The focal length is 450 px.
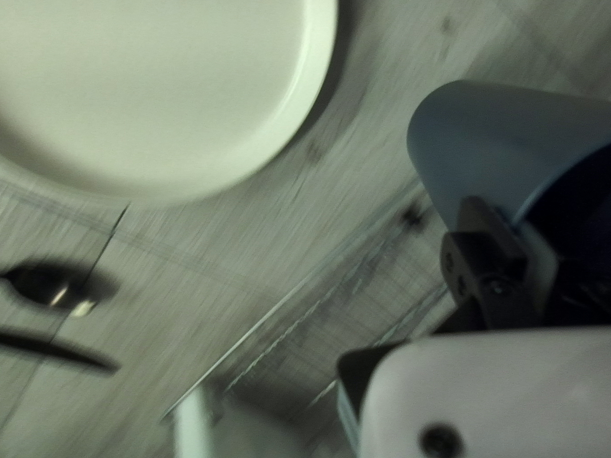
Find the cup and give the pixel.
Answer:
[502, 131]

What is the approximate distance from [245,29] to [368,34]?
89 millimetres

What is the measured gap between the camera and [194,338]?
41.2cm

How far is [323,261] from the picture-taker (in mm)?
409

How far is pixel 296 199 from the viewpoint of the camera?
1.226 ft

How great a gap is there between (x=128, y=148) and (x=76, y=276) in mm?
112

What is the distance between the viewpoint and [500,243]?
12.8 centimetres

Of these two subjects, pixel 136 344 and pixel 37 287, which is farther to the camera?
pixel 136 344

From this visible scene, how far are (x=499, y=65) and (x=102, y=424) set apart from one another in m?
0.471

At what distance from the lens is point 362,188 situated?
38.5cm

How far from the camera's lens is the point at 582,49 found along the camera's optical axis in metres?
0.377

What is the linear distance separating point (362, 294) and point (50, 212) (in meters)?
0.271

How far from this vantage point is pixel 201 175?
34.4 cm

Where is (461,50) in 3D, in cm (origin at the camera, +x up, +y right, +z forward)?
(13.8, 12.0, 35.1)

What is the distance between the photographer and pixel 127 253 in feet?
1.172

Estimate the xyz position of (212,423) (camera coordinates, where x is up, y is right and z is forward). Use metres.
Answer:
(-0.163, -0.078, 0.385)

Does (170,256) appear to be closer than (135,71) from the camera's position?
No

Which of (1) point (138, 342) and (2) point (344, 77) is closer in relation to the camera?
(2) point (344, 77)
